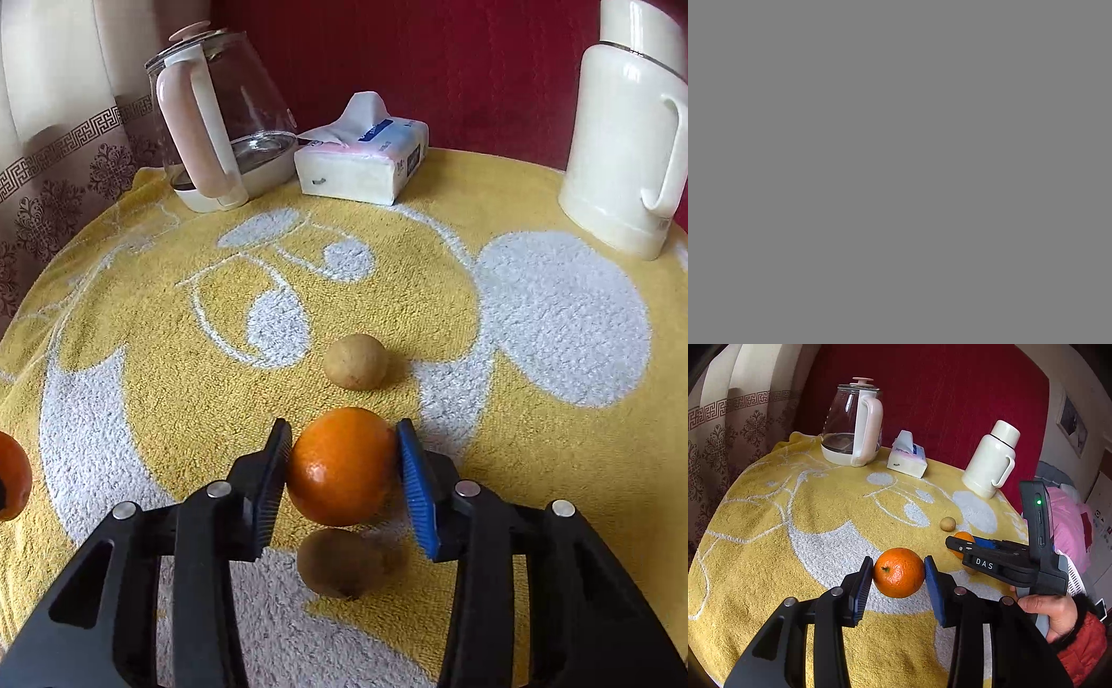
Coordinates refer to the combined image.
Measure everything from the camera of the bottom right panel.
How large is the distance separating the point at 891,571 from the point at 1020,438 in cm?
130.6

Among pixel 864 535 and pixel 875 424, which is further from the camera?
pixel 875 424

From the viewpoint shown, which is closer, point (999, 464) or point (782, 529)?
point (782, 529)

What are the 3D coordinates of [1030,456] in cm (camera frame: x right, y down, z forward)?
(103.3, -48.8, 88.6)

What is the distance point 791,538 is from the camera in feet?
0.563

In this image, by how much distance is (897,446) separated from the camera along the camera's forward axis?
0.366 meters

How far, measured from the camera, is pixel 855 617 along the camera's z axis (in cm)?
6.6

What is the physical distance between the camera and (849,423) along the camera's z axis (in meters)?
0.287

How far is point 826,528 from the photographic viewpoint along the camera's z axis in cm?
20.5

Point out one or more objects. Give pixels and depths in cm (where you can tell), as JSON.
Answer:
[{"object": "cream thermos jug", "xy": [992, 460], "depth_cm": 38.6}, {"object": "tissue pack", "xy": [908, 460], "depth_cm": 36.8}, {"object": "orange", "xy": [899, 572], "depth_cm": 10.5}, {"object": "glass kettle", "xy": [852, 425]}]

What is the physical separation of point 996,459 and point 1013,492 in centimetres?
86.9

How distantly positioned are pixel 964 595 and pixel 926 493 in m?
0.277

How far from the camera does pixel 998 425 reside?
349mm

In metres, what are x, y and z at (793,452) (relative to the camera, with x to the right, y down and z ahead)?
(-0.245, -0.154, 0.301)

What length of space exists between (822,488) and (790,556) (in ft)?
0.444

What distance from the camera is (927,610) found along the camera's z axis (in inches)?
6.33

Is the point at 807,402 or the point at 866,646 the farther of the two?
the point at 807,402

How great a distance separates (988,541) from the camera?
0.223 m
